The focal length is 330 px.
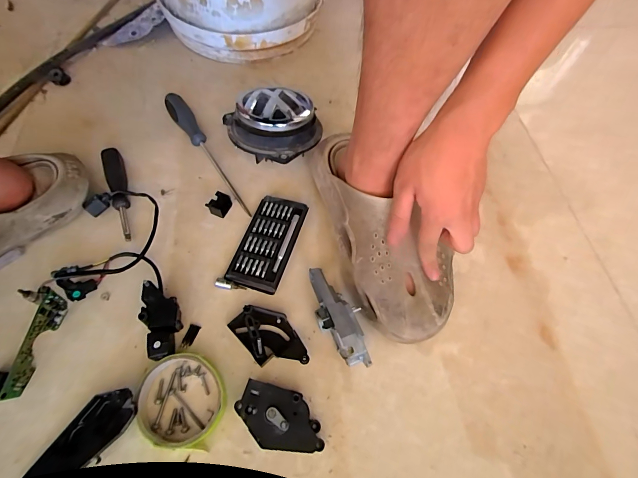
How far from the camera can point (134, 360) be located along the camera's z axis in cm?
35.5

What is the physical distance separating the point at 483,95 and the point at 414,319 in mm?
218

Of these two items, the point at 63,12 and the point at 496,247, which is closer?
the point at 496,247

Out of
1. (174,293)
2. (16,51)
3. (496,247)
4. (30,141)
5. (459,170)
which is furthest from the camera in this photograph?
(16,51)

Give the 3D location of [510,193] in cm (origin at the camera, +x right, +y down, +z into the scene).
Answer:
(28.5, -6.7, 49.0)

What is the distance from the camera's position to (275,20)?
555 millimetres

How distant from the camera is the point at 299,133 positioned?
1.468 ft

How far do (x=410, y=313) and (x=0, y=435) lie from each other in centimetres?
41.9

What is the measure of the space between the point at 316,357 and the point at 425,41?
311 mm

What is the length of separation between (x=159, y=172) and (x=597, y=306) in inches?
24.24

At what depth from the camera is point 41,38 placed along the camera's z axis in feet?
1.96

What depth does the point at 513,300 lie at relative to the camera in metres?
0.42

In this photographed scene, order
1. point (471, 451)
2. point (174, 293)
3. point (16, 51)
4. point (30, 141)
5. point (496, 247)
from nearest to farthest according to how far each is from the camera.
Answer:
1. point (471, 451)
2. point (174, 293)
3. point (496, 247)
4. point (30, 141)
5. point (16, 51)

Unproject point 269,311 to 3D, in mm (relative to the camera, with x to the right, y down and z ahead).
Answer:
(-57, 83, 380)

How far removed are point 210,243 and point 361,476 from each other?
308mm

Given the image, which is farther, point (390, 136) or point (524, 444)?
point (524, 444)

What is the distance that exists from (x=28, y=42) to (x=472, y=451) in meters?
0.93

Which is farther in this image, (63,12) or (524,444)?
(63,12)

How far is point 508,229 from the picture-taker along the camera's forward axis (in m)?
0.46

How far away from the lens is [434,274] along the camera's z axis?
35.9cm

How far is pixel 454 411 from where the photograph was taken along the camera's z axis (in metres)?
0.35

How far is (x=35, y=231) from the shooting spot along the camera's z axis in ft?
1.29

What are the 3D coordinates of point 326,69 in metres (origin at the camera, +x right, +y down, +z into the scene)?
(0.015, -0.318, 0.618)
